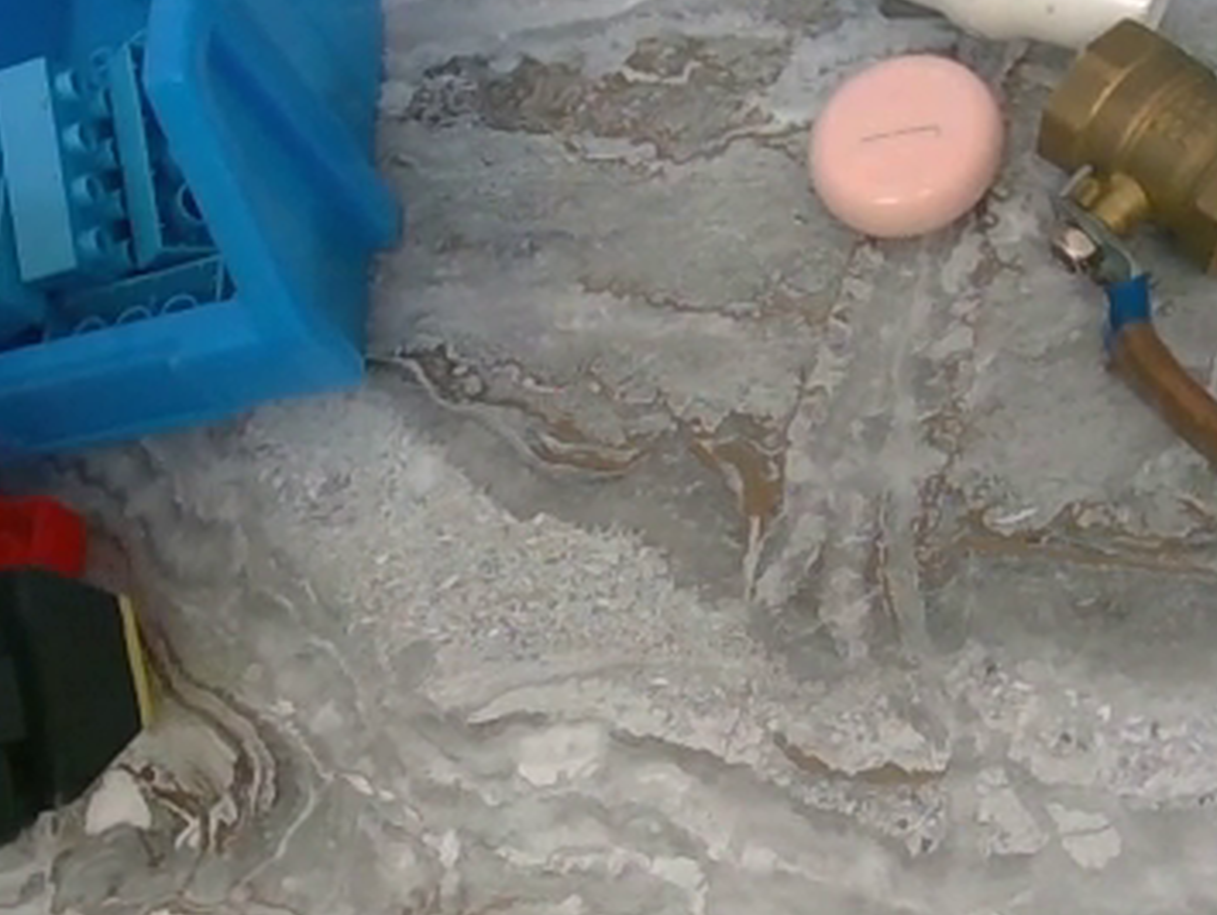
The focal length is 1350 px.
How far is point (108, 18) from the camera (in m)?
0.479
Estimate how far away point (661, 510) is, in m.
0.351
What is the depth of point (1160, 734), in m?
0.292
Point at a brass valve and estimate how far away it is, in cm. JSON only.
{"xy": [1184, 132], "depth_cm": 29.9}
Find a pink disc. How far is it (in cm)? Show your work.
Pixel: (905, 142)
Opposite edges: (809, 147), (1002, 147)
Apparent size = 1002 − 809 = 193 px
Actual size ≈ 4.8 cm
Distance = focal length × actual size / apparent size = 1350 × 4.8 / 193 = 33.6 cm
